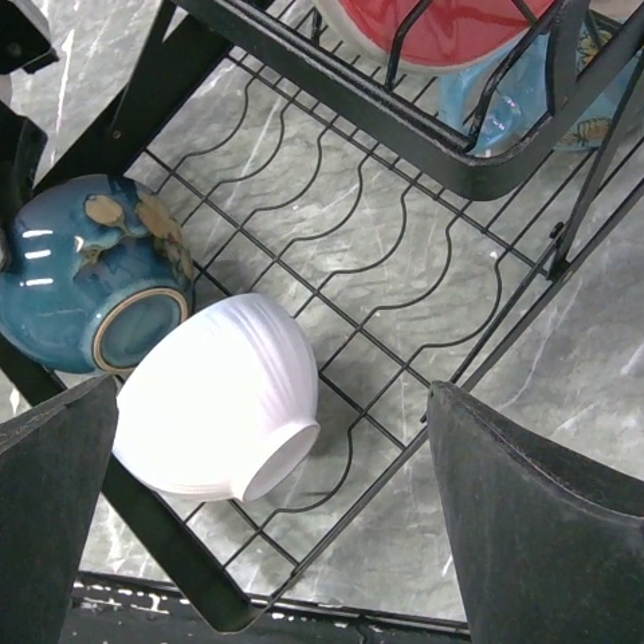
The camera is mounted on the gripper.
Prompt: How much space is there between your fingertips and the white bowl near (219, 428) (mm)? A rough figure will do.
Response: 124

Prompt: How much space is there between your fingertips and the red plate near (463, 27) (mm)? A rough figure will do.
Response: 99

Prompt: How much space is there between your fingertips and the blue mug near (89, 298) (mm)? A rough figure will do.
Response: 176

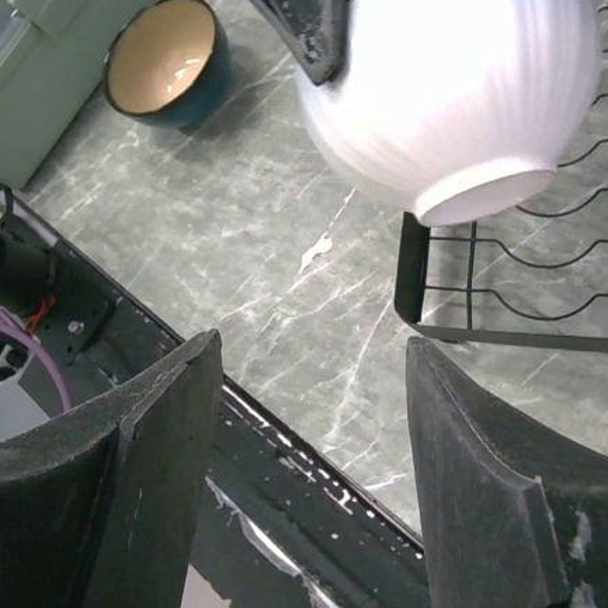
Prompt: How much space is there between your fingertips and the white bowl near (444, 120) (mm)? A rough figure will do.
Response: 90

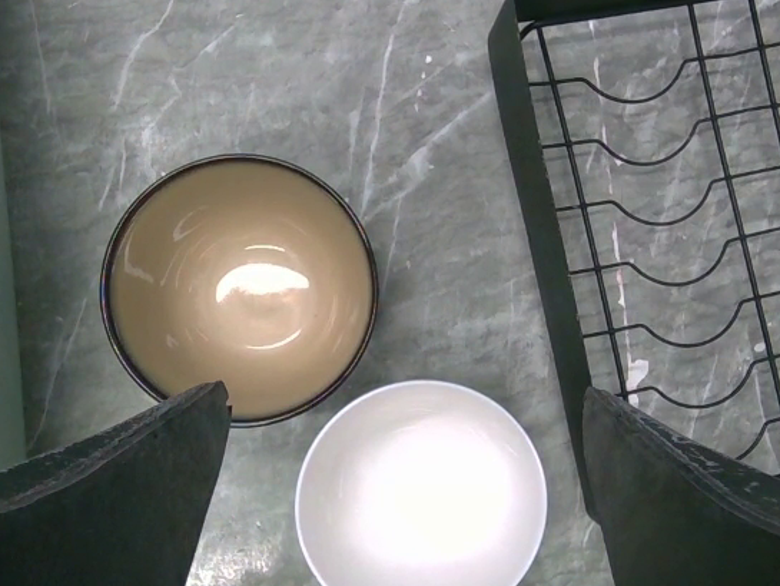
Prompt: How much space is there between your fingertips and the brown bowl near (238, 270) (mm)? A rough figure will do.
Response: 212

